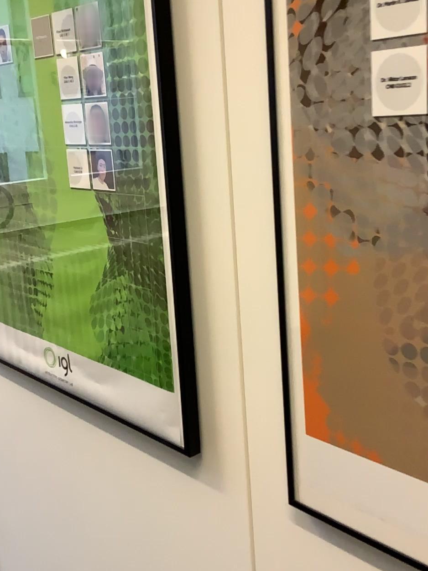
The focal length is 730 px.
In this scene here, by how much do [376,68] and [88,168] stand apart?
2.20ft

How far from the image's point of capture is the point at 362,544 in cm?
108

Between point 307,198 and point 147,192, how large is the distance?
37 cm

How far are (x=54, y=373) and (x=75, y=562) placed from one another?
0.52 metres

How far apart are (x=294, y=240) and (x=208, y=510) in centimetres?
59

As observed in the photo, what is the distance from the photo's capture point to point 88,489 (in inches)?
67.1

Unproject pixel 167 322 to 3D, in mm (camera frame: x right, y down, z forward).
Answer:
(-79, 62, 1250)

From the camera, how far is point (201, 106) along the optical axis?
1.12 m

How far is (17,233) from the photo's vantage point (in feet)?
5.40

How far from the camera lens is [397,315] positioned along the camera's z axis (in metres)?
0.90

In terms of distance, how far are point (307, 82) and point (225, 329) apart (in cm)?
44

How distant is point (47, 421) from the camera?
5.87 feet

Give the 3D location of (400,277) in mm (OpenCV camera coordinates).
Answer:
(227, -10, 886)

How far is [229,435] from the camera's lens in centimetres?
125

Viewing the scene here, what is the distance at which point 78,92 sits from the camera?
1.34 metres

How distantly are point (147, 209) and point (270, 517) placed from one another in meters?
0.55

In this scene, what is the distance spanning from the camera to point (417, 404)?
2.99ft

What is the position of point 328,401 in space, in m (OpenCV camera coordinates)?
(0.16, 0.16, 1.03)
